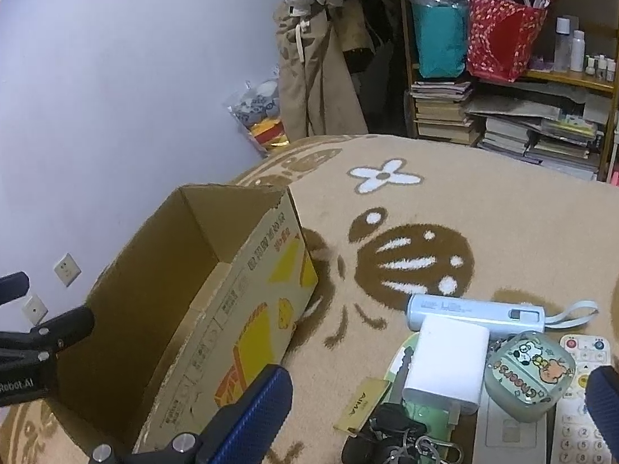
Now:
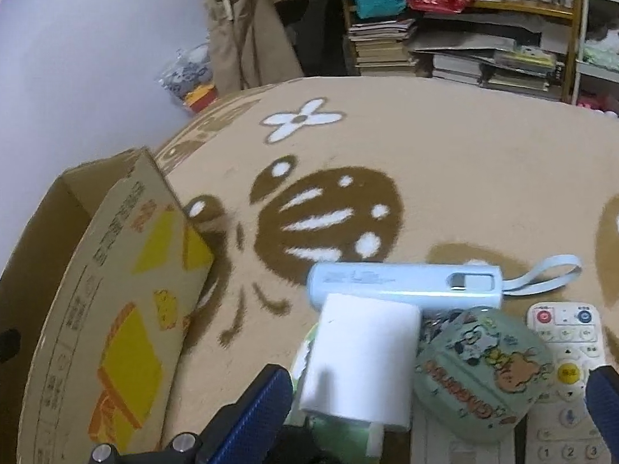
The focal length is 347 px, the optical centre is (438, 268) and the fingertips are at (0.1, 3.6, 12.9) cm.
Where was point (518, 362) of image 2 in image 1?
[553, 365]
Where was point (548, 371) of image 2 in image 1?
[572, 374]
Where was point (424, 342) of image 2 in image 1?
[491, 352]
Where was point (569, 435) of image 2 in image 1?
[584, 421]
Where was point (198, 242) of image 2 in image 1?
[310, 266]
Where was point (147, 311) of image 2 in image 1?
[273, 311]
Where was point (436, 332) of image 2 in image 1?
[498, 347]
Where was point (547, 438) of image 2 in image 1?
[568, 421]
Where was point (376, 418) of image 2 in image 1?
[457, 397]
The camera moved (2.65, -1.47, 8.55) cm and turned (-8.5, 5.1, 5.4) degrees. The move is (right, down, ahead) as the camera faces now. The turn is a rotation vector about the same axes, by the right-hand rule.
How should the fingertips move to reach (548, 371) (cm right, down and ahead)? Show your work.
In image 1: (572, 374)
Lens distortion: noticeable, but triangulation still works here
Corrected for the turn = (572, 374) rotated by (8.5, -5.1, -5.4) degrees = (541, 307)
Disparity in y = 307 - 371 = -64 px
Pixels from centre = 307 - 268 = 39 px
Depth = (focal length * move down - pixels from centre * move ahead) / disparity = (347 * (-1.47) - 39 * 8.55) / (-64) = (-510.09 - 333.45) / (-64) = -843.54 / (-64) = 13.2 cm
Right of the camera ~ 4.5 cm
Down from the camera ~ 4.2 cm
From the fingertips = (right, down, depth) - fingertips = (4.5, 4.2, 13.2) - (0.1, 3.6, 12.9) = (4.4, 0.6, 0.3) cm
If I closed now, would that point be between the fingertips? maybe
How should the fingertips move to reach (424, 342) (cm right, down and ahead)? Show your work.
In image 1: (491, 352)
Lens distortion: small
Corrected for the turn = (491, 352) rotated by (8.5, -5.1, -5.4) degrees = (464, 295)
Disparity in y = 295 - 342 = -47 px
Pixels from centre = 295 - 268 = 27 px
Depth = (focal length * move down - pixels from centre * move ahead) / disparity = (347 * (-1.47) - 27 * 8.55) / (-47) = (-510.09 - 230.85) / (-47) = -740.94 / (-47) = 15.8 cm
Right of the camera = (x - centre x) * depth / focal length = (424 - 438) * 15.8 / 347 = -0.6 cm
Down from the camera = (y - centre y) * depth / focal length = (342 - 268) * 15.8 / 347 = 3.4 cm
From the fingertips = (right, down, depth) - fingertips = (-0.6, 3.4, 15.8) - (0.1, 3.6, 12.9) = (-0.7, -0.2, 2.9) cm
If I closed now, would that point be between the fingertips? no
